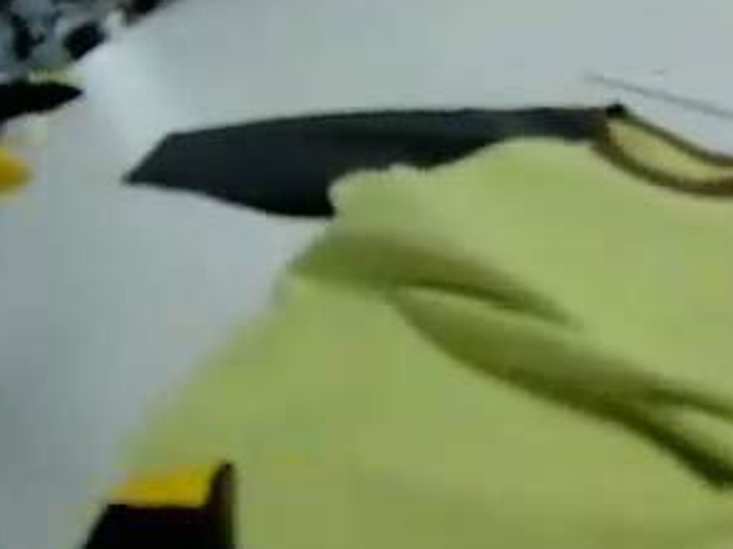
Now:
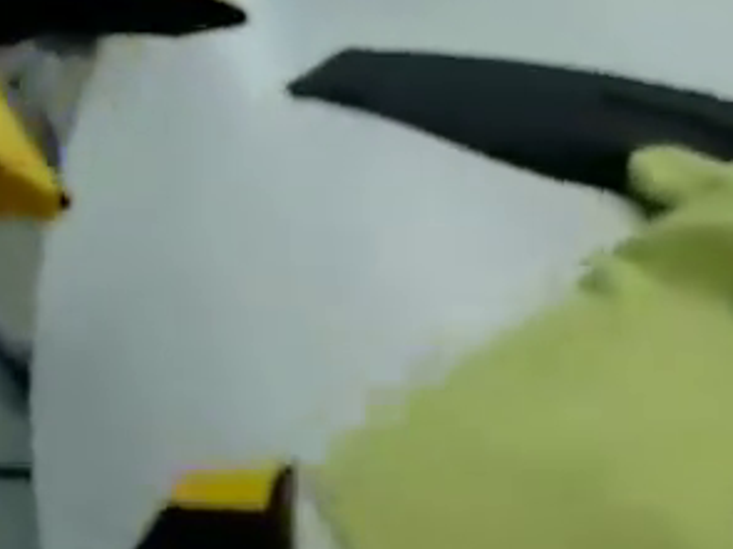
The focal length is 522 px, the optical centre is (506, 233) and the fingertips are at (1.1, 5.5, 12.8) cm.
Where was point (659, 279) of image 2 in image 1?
[319, 285]
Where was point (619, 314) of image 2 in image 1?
[294, 315]
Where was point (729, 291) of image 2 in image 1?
[372, 284]
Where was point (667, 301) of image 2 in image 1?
[324, 302]
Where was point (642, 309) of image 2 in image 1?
[308, 309]
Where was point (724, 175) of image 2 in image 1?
[388, 182]
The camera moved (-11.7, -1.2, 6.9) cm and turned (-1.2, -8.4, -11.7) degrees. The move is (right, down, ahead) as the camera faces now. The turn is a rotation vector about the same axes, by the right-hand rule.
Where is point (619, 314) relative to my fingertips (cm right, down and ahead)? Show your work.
In image 1: (294, 315)
Lens distortion: too large to triangulate
Depth ≈ 18.7 cm
Right of the camera ≈ 4.2 cm
Down from the camera ≈ 3.0 cm
From the fingertips = (right, down, depth) − fingertips = (4.2, 3.0, 18.7) − (1.1, 5.5, 12.8) = (3.1, -2.5, 5.9) cm
Between the fingers? no
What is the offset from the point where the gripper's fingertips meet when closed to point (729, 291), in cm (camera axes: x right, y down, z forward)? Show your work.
In image 1: (372, 284)
Lens distortion: too large to triangulate
Depth ≈ 18.4 cm
Right of the camera ≈ 8.4 cm
Down from the camera ≈ 2.2 cm
From the fingertips = (right, down, depth) − fingertips = (8.4, 2.2, 18.4) − (1.1, 5.5, 12.8) = (7.3, -3.3, 5.6) cm
Between the fingers? no
